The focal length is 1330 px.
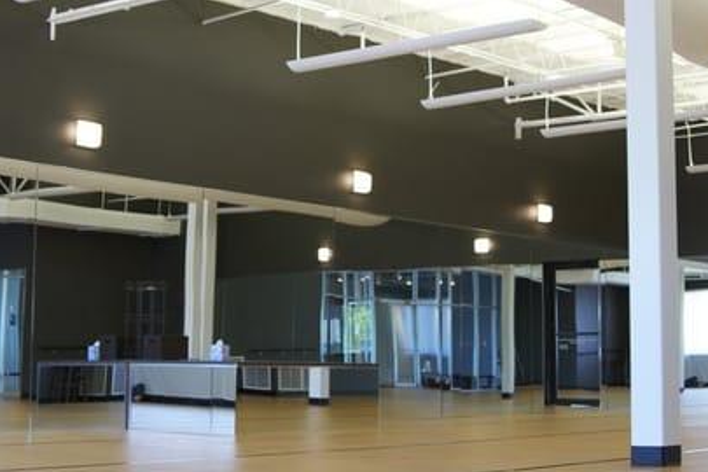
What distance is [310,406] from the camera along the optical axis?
46.0 feet

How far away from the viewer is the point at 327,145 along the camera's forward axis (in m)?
14.2

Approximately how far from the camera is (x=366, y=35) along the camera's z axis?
574 inches

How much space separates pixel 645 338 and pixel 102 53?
5.81 meters

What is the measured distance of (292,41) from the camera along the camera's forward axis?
13.7 metres

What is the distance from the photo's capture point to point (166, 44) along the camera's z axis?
1242 centimetres

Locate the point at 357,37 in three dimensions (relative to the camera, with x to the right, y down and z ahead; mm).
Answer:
(38, -2184, 14578)

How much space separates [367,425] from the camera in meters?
13.7

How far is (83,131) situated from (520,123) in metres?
6.98

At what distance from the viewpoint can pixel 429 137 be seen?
616 inches

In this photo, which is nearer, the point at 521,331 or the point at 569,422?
the point at 569,422

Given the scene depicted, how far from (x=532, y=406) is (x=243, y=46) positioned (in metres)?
6.91

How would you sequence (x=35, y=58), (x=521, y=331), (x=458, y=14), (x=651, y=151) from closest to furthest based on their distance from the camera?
1. (x=651, y=151)
2. (x=35, y=58)
3. (x=458, y=14)
4. (x=521, y=331)

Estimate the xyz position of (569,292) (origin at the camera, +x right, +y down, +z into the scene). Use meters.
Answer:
(2.95, 0.78, 18.15)

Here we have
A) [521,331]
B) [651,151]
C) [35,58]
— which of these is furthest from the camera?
[521,331]

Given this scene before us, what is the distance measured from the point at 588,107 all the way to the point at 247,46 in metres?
6.07

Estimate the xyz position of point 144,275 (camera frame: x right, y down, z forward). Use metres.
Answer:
(-1.96, 0.37, 12.53)

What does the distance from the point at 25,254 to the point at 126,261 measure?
1076 mm

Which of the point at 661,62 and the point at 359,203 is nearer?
the point at 661,62

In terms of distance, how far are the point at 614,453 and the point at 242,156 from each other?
524cm

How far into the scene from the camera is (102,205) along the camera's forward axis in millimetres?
12054

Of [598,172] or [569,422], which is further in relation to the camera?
[598,172]

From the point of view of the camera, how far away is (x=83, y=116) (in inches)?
458
